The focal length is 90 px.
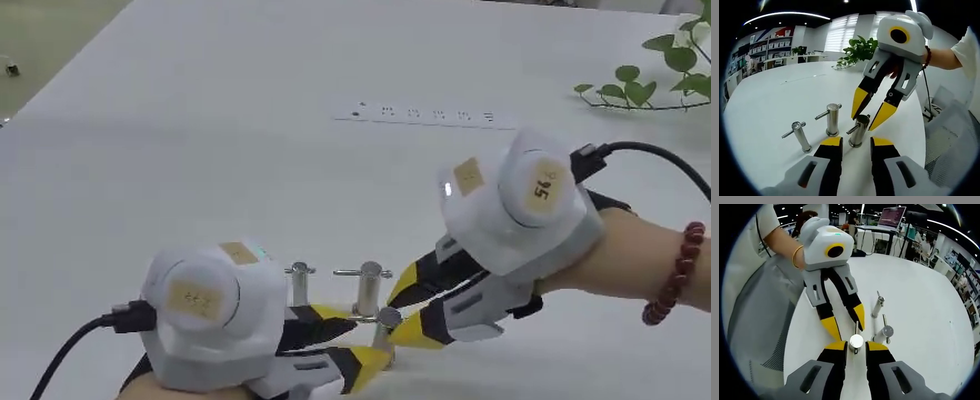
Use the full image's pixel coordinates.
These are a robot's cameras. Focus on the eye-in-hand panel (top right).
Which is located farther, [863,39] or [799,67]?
[863,39]

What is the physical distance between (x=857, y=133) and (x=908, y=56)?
0.466 ft

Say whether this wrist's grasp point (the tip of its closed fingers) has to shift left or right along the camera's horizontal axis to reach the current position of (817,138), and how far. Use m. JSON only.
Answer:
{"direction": "left", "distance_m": 0.074}

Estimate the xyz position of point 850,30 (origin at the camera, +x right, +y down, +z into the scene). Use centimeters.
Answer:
(-18.8, -265.9, 255.6)

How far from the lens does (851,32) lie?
100.06 inches

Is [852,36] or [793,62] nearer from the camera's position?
[793,62]

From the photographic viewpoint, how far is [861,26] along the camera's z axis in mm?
2208

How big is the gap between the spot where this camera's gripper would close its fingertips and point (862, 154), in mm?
43

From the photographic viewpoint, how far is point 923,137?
176 mm

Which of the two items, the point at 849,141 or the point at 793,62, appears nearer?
the point at 849,141

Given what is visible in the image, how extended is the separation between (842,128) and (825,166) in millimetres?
132

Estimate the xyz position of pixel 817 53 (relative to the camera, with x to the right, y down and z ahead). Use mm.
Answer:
(-1677, -2073, 3199)

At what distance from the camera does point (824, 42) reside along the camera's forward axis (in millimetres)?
3543

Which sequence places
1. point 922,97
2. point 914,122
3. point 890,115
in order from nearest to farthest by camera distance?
1. point 890,115
2. point 914,122
3. point 922,97

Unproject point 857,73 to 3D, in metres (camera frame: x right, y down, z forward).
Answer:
(0.021, -0.228, 0.713)

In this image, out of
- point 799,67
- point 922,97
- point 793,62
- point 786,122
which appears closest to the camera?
point 786,122

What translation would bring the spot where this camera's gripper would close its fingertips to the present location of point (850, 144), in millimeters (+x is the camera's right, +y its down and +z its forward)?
(-12, 25, 29)

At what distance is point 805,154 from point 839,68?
0.750 metres

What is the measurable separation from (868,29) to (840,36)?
1.378 meters

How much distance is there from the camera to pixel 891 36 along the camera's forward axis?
84 mm

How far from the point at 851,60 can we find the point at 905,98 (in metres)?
0.692

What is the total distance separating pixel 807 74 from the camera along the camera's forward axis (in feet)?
1.478

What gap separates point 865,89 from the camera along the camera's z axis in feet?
0.418

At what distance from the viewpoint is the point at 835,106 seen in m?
0.133

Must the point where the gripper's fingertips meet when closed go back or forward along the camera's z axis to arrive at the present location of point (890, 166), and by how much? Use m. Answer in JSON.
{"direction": "back", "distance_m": 0.071}

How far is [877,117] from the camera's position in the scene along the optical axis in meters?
0.113

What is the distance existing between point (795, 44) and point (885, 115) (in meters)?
5.678
